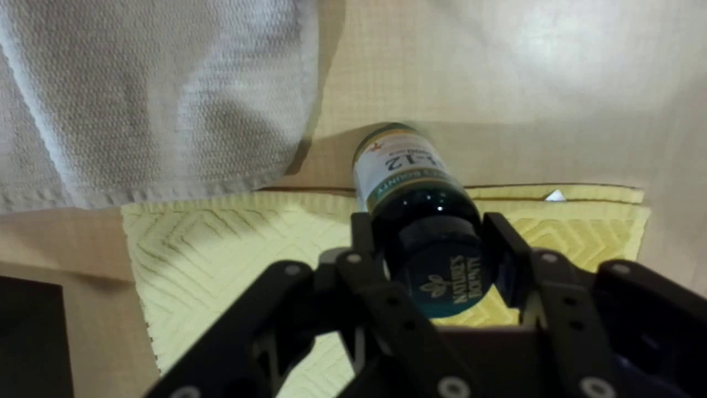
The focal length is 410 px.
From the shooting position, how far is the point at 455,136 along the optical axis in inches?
9.52

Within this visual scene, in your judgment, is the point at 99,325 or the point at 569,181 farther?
the point at 99,325

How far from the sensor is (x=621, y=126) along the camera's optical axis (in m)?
0.238

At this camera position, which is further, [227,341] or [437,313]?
[437,313]

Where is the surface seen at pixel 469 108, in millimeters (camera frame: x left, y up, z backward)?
(-66, 53, -235)

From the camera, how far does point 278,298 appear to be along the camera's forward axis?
0.104 m

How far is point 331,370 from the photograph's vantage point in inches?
11.90

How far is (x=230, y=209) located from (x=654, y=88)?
258 mm

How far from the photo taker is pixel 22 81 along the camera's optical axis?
214mm

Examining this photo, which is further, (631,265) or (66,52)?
(66,52)

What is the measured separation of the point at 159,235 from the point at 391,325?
21.7 centimetres

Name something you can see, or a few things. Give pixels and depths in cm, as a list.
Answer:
- cap [442, 276]: 15.0 cm

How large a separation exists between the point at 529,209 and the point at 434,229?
5.31 inches

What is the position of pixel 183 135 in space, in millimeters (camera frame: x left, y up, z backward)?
(97, 36, -227)

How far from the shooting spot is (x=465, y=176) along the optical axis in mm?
252

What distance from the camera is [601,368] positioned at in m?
0.074

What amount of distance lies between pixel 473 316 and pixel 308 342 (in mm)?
193

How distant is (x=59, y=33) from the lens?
0.207m
